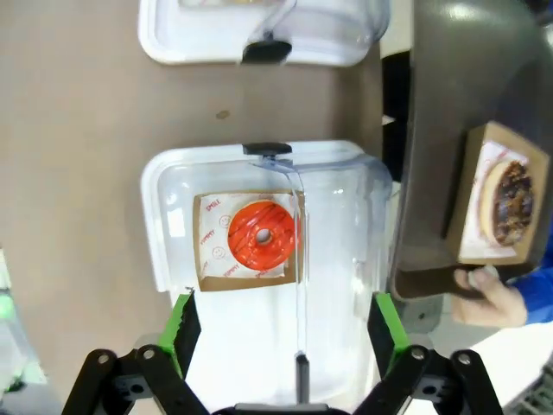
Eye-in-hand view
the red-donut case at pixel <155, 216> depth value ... 365 mm
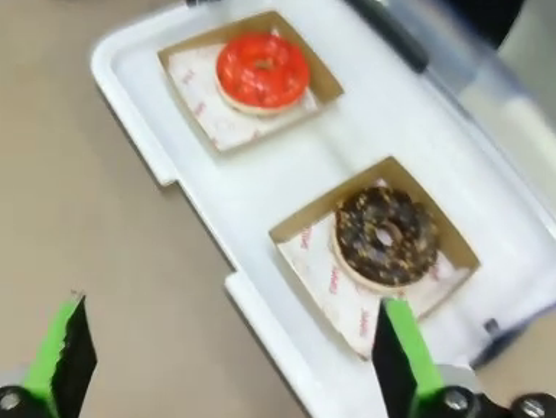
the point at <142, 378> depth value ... 392 mm
